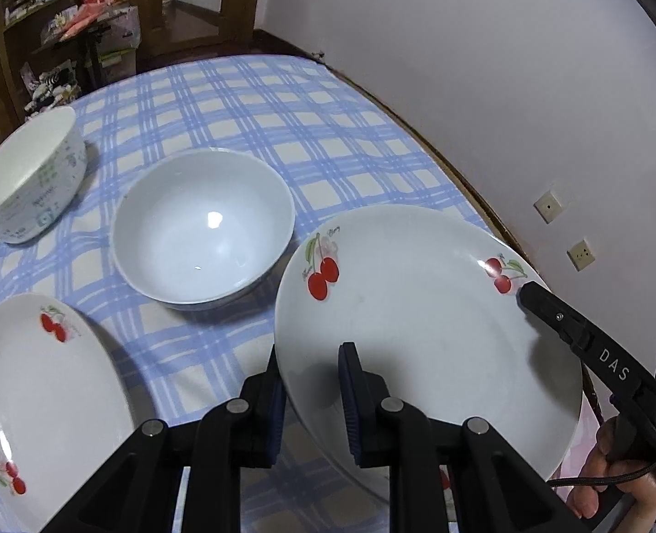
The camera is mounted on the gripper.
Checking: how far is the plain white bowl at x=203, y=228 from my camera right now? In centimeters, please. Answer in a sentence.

The camera sees the plain white bowl at x=203, y=228 at a depth of 19.2 cm.

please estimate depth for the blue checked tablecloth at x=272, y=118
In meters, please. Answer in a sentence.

The estimated depth of the blue checked tablecloth at x=272, y=118 from the camera is 0.276 m.

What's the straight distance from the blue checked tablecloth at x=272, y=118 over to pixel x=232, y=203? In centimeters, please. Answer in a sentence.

As the crow flies, the blue checked tablecloth at x=272, y=118 to pixel x=232, y=203 is 14.8 cm.

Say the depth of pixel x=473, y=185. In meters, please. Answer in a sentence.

Pixel x=473, y=185 appears at a camera distance of 0.964 m.

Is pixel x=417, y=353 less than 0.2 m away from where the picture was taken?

Yes.

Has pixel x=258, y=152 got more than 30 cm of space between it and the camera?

No.

